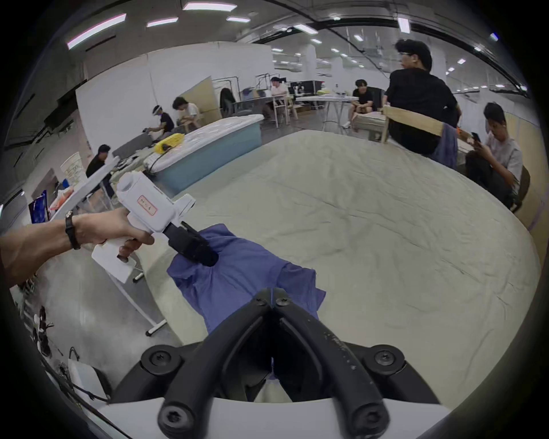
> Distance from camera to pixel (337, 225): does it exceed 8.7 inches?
Yep.
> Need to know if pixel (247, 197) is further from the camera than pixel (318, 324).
Yep.
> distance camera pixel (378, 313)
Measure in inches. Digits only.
8
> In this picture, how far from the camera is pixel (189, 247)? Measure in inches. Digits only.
10
